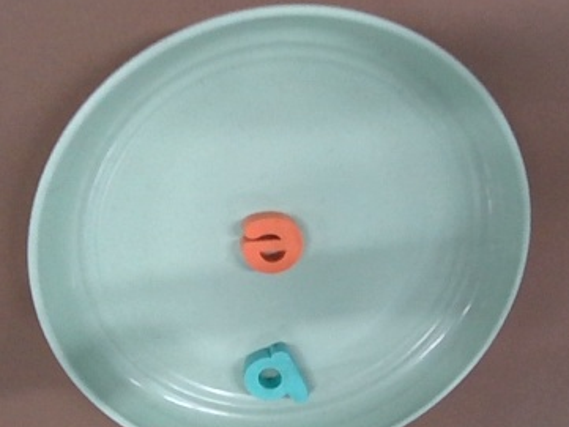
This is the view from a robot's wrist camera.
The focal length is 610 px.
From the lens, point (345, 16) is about 21 cm away.
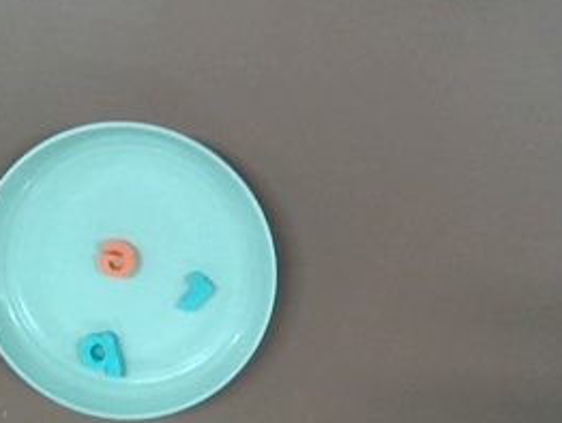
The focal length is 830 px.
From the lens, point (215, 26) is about 54 cm away.
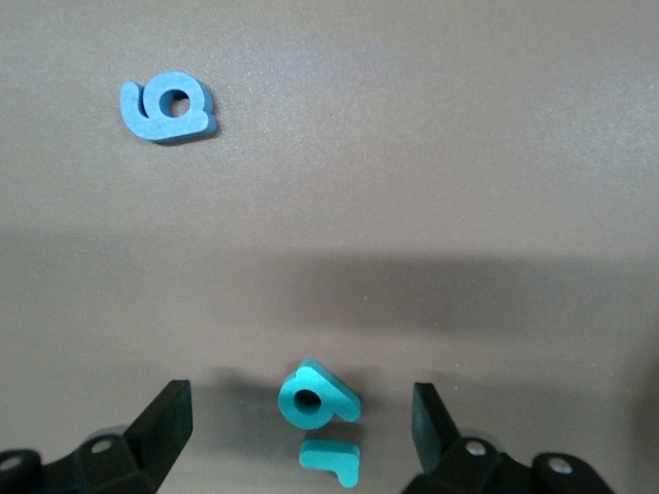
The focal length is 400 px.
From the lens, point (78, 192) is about 16 cm away.
